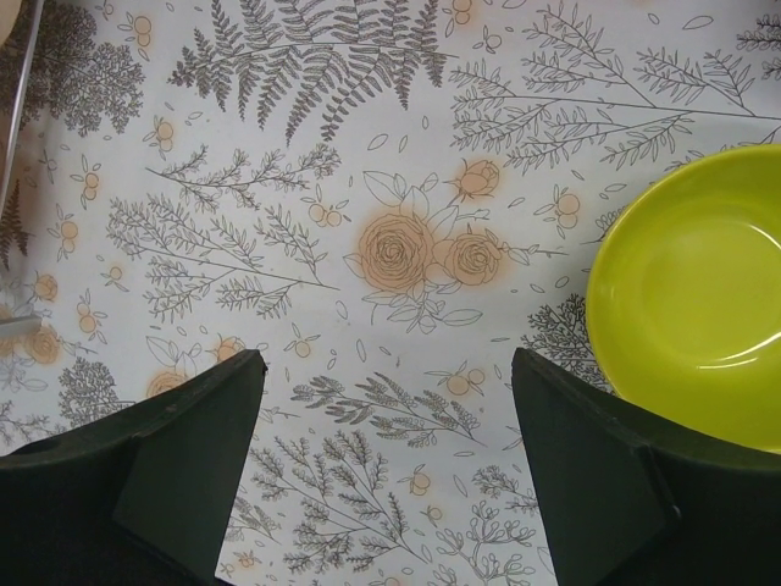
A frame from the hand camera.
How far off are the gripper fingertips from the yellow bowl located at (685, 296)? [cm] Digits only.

14.9

